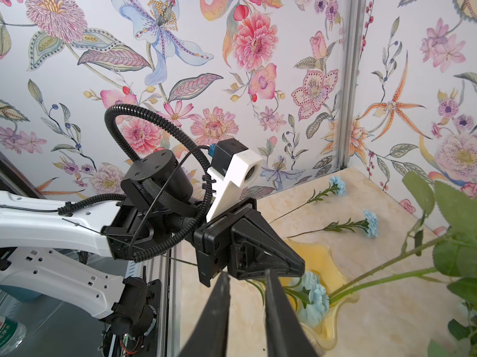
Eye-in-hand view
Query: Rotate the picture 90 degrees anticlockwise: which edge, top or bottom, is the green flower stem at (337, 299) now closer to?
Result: Top
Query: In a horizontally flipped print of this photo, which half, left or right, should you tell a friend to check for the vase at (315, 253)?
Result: Left
